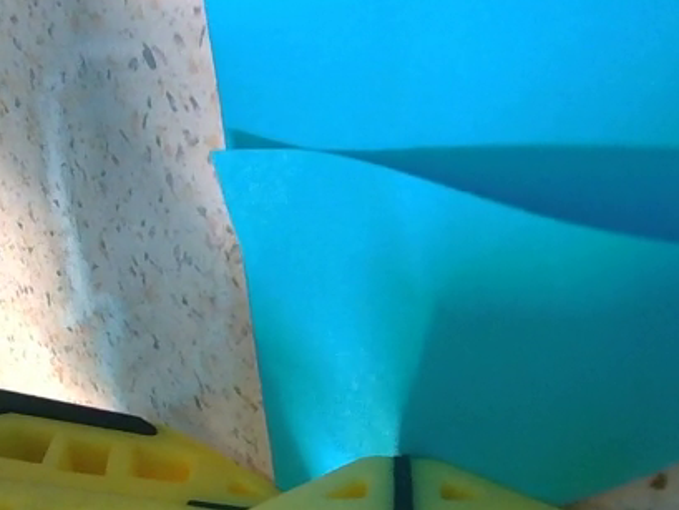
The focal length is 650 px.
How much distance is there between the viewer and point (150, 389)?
0.153m

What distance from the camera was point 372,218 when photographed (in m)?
0.084

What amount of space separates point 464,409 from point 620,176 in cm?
3.6

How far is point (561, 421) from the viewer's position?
0.070 metres

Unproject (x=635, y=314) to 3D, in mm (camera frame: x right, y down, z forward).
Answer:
(29, 6, 61)

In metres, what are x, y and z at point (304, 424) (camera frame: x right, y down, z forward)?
(-0.006, 0.028, 0.108)

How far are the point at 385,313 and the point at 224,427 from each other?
6.0 cm

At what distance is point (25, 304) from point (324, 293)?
142 mm

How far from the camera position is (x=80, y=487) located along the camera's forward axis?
0.346 ft

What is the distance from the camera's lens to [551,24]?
6.1 cm

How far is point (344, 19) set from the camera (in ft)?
0.264

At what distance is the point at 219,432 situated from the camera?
0.134 metres

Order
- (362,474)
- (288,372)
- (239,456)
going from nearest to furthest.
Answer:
1. (362,474)
2. (288,372)
3. (239,456)

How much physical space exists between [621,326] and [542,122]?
22 millimetres

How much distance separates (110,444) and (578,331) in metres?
0.087

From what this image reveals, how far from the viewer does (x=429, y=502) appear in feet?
0.246

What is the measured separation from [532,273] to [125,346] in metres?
0.114

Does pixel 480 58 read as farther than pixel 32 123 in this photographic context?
No

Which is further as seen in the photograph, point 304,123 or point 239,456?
point 239,456

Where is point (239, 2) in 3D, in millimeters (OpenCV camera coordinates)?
(-14, -36, 95)

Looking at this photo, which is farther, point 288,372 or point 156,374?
point 156,374

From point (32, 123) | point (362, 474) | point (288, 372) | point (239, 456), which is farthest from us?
point (32, 123)

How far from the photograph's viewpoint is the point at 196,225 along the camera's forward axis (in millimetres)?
120
